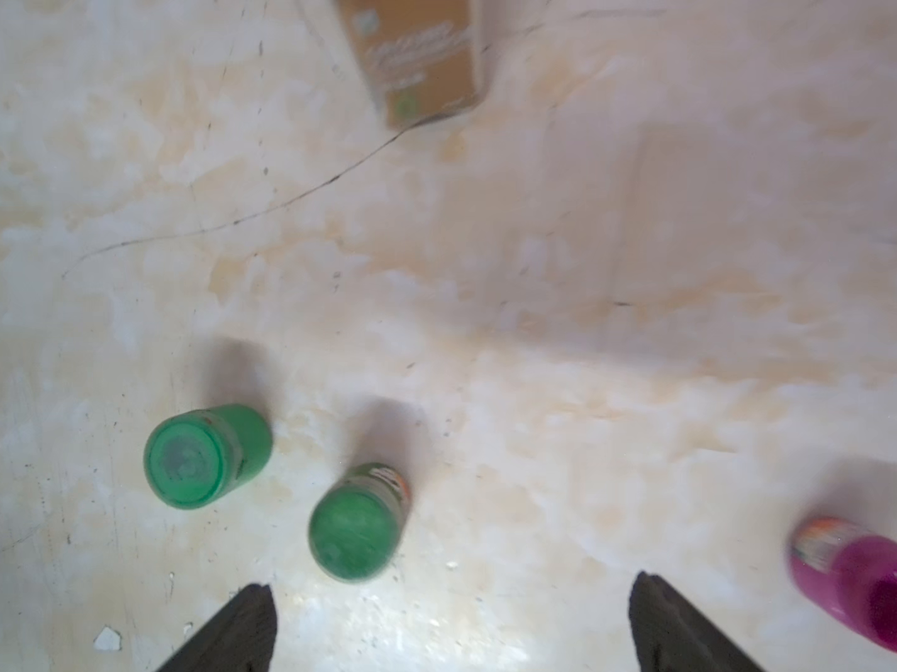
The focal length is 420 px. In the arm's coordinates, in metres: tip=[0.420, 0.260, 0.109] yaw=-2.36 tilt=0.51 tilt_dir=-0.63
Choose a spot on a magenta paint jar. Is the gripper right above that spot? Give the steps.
Magenta paint jar: at (875, 587)
Going straight down, the gripper lands at: (470, 498)
Gap right in the picture ≈ 0.146 m
Gap up in the picture ≈ -0.022 m
Picture right, in the arm's axes = (cos(yaw), sin(yaw)) = (cos(-2.36), sin(-2.36)) = (-0.710, -0.704)
Picture up, in the arm's axes = (-sin(yaw), cos(yaw)) = (0.704, -0.710)
Move = gap right × picture right + gap up × picture up = 0.146 × (-0.710, -0.704) + (-0.022) × (0.704, -0.710) = (-0.119, -0.087) m
New position = tip + move = (0.420, 0.260) + (-0.119, -0.087) = (0.301, 0.173) m
Distance to move = √((-0.119)² + (-0.087)²) = 0.147 m
Lined up (within 0.02 m)? 0.147 ≥ 0.02, so no
